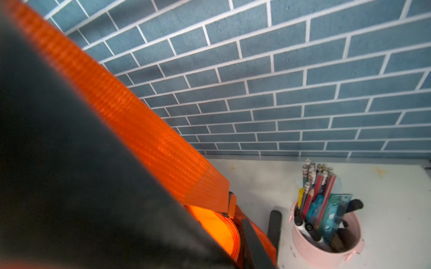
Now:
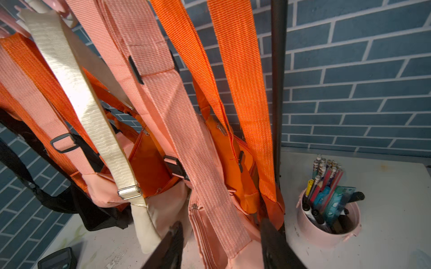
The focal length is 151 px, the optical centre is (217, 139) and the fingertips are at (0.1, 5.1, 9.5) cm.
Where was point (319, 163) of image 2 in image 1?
[309, 169]
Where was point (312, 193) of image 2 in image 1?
[303, 203]
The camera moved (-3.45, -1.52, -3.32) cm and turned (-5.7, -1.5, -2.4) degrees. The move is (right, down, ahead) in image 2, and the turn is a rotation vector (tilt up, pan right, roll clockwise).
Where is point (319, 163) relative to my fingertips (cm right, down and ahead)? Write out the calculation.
Match in image 1: (309, 169)
Lens distortion: small
Without the rotation = (309, 169) rotated by (5.7, 1.5, 2.4) degrees = (312, 158)
Disparity in x = 312 - 319 = -7 px, too small to triangulate
Estimated depth ≈ 27.8 cm
Right of the camera ≈ 18.7 cm
Down from the camera ≈ 4.2 cm
From the fingertips = (right, down, depth) - fingertips = (18.7, 4.2, 27.8) - (0.1, 5.1, 9.5) = (18.6, -0.9, 18.3) cm
Would the fingertips close on that exact spot? no
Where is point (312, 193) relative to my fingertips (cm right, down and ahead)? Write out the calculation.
Match in image 1: (303, 203)
Lens distortion: small
Without the rotation = (303, 203) rotated by (5.7, 1.5, 2.4) degrees = (303, 190)
Disparity in x = 303 - 312 = -9 px, too small to triangulate
Estimated depth ≈ 29.0 cm
Right of the camera ≈ 18.1 cm
Down from the camera ≈ 9.6 cm
From the fingertips = (right, down, depth) - fingertips = (18.1, 9.6, 29.0) - (0.1, 5.1, 9.5) = (18.0, 4.5, 19.5) cm
Would the fingertips close on that exact spot? no
